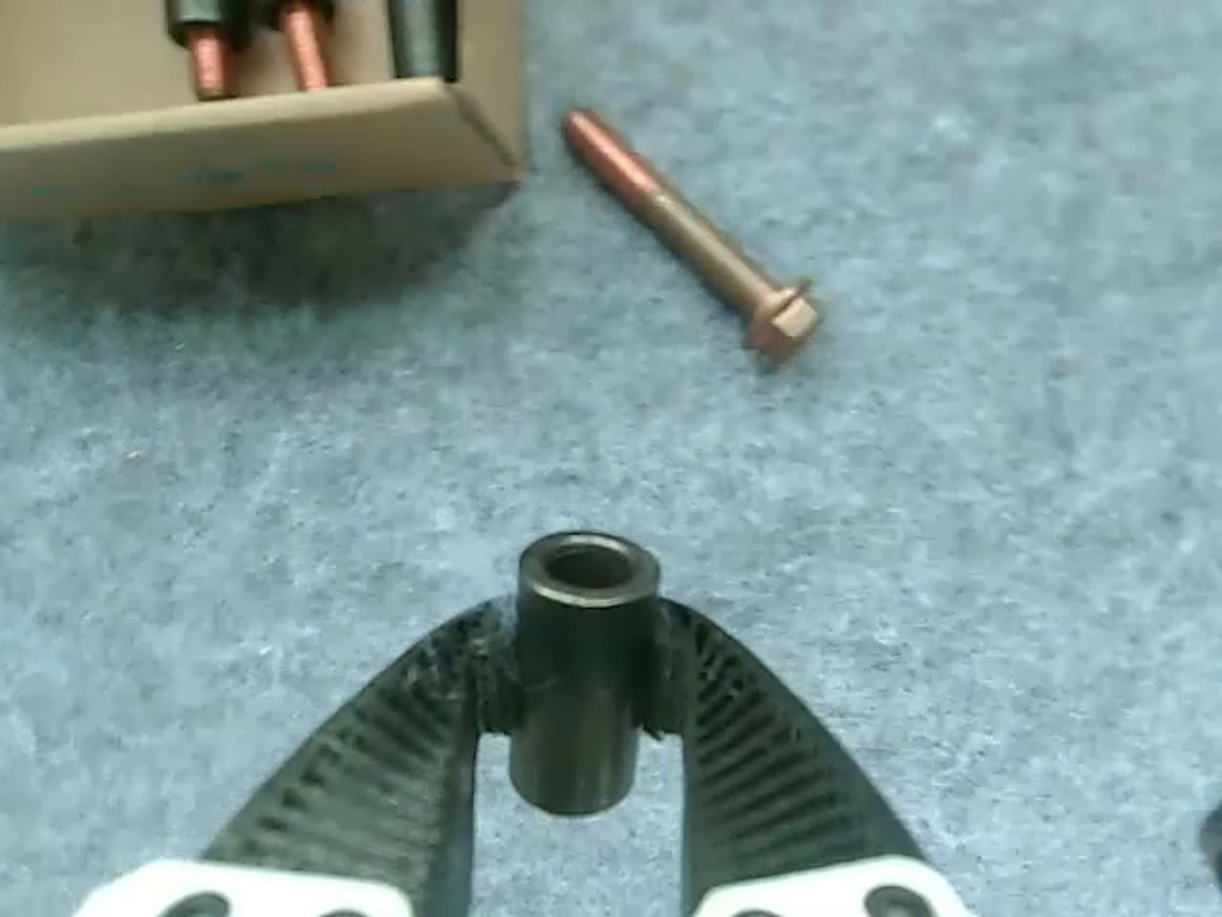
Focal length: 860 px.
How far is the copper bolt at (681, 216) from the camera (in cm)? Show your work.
True span ≈ 7.4 cm
Edge pixels: (575, 110), (804, 339)
Apparent span = √((804 − 575)² + (339 − 110)²) = 324 px
Depth = focal length × true span ÷ apparent span = 860 × 7.4 ÷ 324 = 19.6 cm
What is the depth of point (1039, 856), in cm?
19.2
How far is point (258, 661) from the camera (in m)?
0.219
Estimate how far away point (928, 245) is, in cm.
19.0
